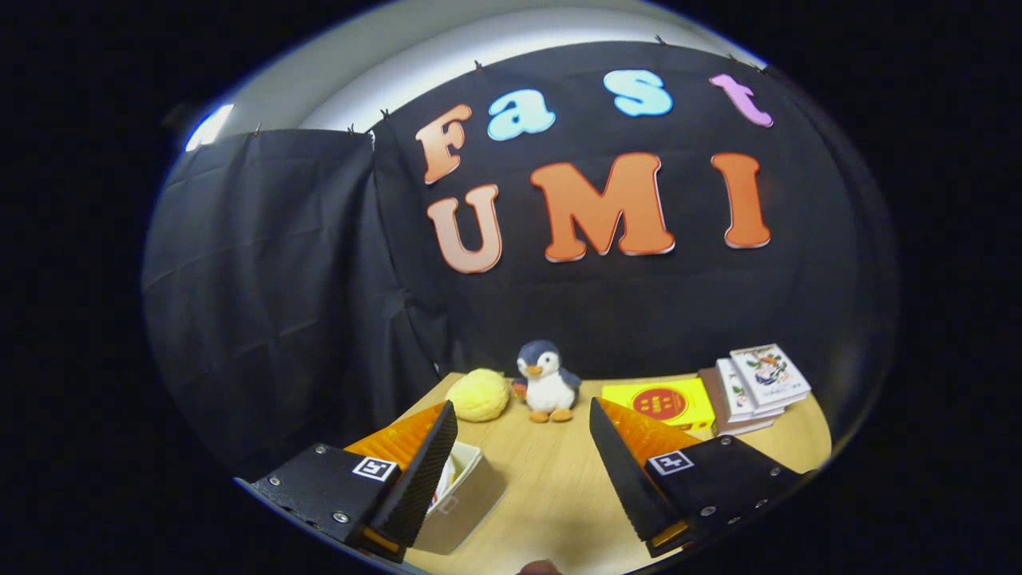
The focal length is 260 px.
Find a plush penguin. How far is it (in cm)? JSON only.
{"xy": [547, 379], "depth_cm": 59.8}
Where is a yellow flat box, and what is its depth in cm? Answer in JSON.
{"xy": [663, 403], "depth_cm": 48.7}
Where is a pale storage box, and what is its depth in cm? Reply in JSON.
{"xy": [463, 487], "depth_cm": 26.6}
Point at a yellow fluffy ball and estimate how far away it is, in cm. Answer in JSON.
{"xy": [479, 395], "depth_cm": 60.2}
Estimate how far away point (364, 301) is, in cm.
99.6
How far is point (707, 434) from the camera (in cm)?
36.9
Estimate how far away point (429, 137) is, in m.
0.853
